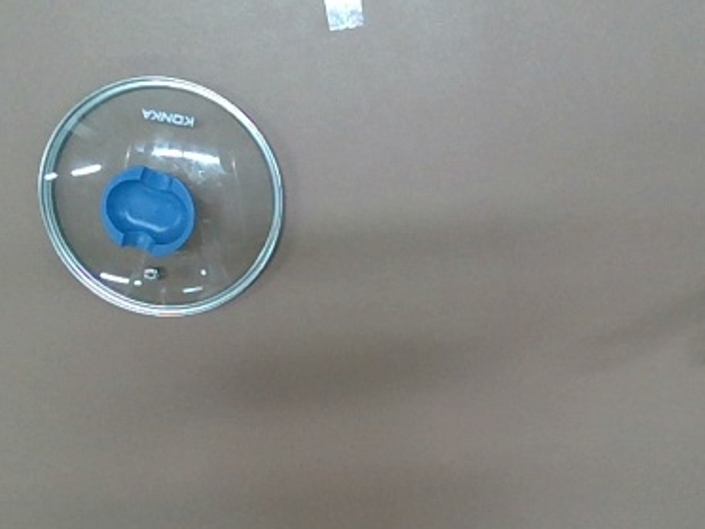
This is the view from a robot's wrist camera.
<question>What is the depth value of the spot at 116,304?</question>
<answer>550 mm.</answer>
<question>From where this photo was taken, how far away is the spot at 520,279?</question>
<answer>555 mm.</answer>
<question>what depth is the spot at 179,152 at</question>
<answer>526 mm.</answer>
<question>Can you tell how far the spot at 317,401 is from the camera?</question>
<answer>574 mm.</answer>
